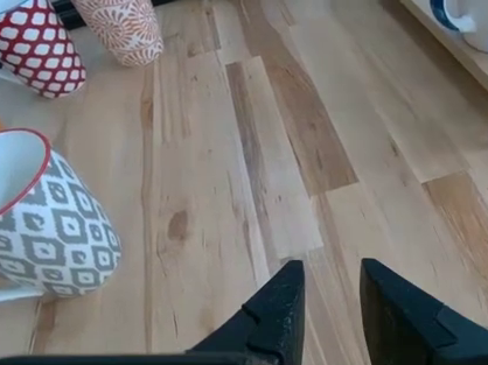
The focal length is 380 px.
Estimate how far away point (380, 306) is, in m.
0.086
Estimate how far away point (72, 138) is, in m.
0.411
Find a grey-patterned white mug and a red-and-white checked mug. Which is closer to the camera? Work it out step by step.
Grey-patterned white mug: at (12, 217), depth ≈ 20.7 cm
Red-and-white checked mug: at (16, 25), depth ≈ 38.5 cm
Depths: 20.7 < 38.5
Answer: grey-patterned white mug
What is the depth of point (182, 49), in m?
0.491
